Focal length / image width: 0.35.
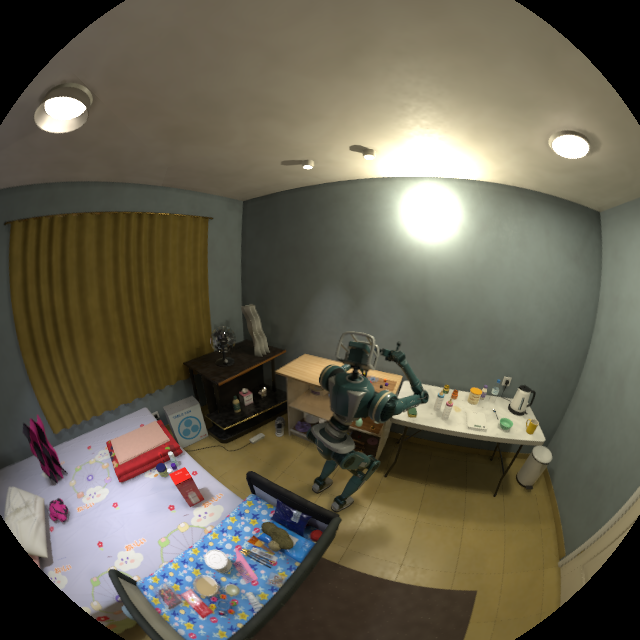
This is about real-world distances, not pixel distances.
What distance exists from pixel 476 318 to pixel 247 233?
2.65m

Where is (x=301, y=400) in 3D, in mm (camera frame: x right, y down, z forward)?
(-187, 812, 2174)

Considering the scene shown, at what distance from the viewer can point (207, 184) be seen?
177.6 centimetres

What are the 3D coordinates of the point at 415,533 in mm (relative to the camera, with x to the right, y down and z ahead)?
(702, 1570, 1018)

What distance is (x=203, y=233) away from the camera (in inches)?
83.72

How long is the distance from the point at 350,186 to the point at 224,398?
2540 millimetres

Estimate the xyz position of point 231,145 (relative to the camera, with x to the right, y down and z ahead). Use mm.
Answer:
(-595, -1173, 1116)

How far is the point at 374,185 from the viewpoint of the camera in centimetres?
175.2

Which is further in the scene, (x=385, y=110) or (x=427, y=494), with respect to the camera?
(x=427, y=494)

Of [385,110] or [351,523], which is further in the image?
[351,523]

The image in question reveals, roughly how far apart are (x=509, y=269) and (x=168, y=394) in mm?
3480

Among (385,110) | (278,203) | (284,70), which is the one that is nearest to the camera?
(284,70)

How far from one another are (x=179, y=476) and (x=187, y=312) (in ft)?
5.51

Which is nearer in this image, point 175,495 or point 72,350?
point 175,495

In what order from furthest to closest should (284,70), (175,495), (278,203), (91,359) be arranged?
(278,203)
(91,359)
(175,495)
(284,70)

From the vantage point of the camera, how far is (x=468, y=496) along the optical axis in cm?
122.6

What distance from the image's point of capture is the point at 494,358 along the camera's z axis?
153.3cm

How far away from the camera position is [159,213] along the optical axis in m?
1.59

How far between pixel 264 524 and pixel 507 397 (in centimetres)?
215.3

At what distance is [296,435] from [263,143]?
2.63m

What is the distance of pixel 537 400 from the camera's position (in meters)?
1.32

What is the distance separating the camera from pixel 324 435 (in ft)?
3.97

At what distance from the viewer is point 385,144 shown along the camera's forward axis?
3.662 feet
